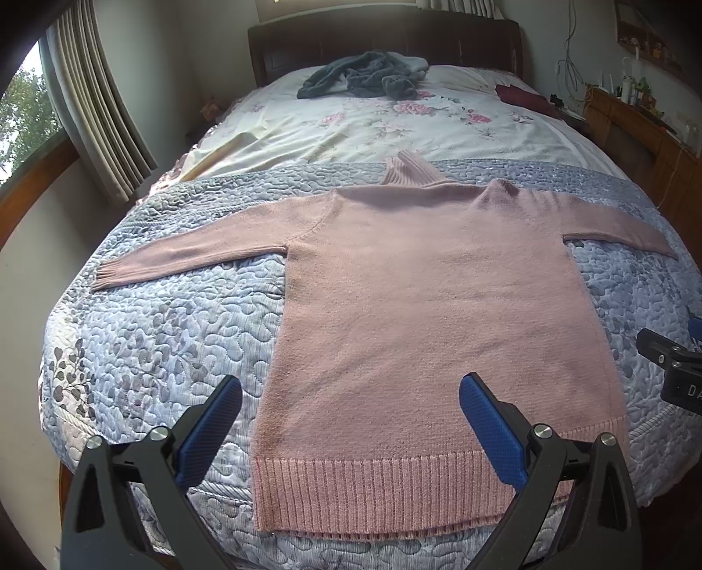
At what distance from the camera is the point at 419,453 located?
0.215 m

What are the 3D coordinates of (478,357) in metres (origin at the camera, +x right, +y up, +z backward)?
(0.140, -0.064, -0.268)

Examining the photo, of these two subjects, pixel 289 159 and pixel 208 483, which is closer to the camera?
pixel 208 483

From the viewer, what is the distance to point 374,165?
57.8 centimetres

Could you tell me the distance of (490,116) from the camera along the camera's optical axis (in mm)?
730

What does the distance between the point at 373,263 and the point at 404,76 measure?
3.616ft

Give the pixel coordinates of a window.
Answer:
(26, 101)

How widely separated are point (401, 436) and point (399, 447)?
1.2 centimetres

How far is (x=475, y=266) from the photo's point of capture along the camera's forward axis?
354mm

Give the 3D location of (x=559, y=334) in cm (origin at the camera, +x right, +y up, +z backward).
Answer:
(26.2, -4.6, -26.2)

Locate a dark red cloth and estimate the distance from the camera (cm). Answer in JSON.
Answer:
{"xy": [522, 96], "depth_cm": 84.4}

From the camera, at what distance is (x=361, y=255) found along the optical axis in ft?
1.273

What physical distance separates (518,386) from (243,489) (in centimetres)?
30.8

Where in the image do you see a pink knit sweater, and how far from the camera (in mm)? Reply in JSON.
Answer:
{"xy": [421, 307], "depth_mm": 319}

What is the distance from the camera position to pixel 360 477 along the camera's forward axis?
207 millimetres

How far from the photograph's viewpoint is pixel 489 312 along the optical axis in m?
0.300

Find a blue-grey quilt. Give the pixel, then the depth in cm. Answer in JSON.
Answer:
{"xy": [166, 342], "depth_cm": 30.9}

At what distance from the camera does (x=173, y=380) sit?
270 millimetres

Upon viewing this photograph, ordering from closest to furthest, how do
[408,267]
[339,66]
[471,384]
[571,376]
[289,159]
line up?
[471,384]
[571,376]
[408,267]
[289,159]
[339,66]

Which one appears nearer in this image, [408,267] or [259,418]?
[259,418]

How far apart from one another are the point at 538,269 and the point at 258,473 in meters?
0.440
